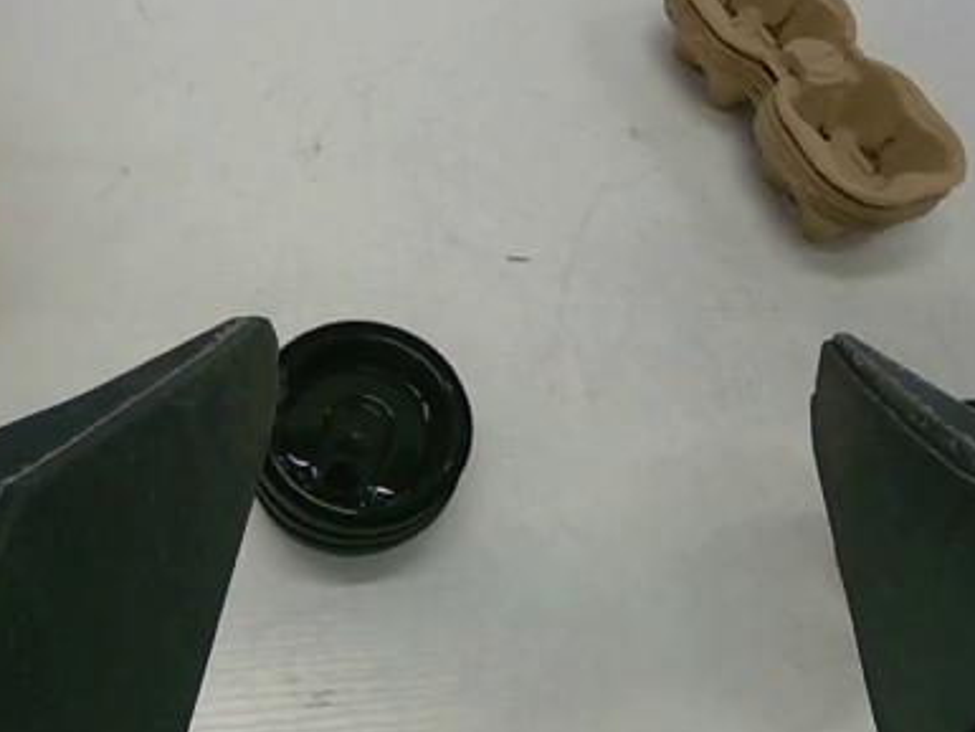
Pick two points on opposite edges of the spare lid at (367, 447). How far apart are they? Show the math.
Actual span ≈ 9.3 cm
Edges: (350, 553), (387, 325)
Span in the image = √((387 − 350)² + (553 − 325)²) = 231 px
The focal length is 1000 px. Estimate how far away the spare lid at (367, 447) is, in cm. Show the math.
Depth = focal length × actual span / span in the image = 1000 × 9.3 / 231 = 40.3 cm
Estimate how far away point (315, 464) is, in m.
0.392
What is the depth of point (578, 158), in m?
0.579
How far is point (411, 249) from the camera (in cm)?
51.1
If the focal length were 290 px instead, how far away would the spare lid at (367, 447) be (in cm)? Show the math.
Depth = focal length × actual span / span in the image = 290 × 9.3 / 231 = 11.7 cm
